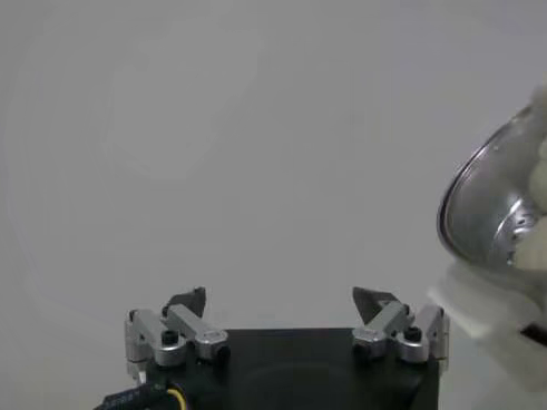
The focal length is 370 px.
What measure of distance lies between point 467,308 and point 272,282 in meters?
0.349

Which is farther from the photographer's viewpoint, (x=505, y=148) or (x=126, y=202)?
(x=126, y=202)

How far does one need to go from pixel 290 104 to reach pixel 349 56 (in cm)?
11.1

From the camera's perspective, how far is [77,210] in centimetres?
55.5

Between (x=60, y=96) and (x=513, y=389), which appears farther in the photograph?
(x=60, y=96)

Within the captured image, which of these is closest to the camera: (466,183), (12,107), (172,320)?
(172,320)

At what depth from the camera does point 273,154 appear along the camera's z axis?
0.557 metres

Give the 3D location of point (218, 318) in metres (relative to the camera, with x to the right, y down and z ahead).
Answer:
(-0.089, 0.182, 0.585)

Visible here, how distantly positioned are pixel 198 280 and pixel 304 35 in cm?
40.4

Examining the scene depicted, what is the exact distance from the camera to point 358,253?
58.3 centimetres

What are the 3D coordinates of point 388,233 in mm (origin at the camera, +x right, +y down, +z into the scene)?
(180, 45, 581)

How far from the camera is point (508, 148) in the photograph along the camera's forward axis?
38.7 centimetres

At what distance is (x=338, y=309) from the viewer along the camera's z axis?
0.592 meters

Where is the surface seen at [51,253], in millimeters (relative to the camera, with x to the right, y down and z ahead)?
(-351, 76, 562)

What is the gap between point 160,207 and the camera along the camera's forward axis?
56.0 centimetres

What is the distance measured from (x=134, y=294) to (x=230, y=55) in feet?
1.305

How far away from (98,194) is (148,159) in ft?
0.314

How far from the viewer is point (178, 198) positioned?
55.9 centimetres

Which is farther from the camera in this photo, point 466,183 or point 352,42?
point 352,42

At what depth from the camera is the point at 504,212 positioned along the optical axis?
374mm

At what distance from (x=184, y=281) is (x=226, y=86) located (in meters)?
0.307

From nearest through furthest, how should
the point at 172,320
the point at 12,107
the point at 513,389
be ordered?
1. the point at 172,320
2. the point at 513,389
3. the point at 12,107

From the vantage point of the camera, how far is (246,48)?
1.752 ft
